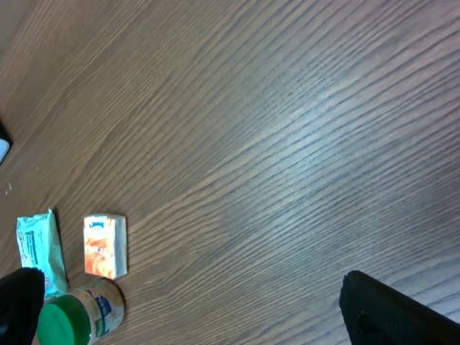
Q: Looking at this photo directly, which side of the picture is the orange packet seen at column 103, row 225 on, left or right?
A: left
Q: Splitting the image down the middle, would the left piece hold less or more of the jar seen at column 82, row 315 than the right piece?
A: more
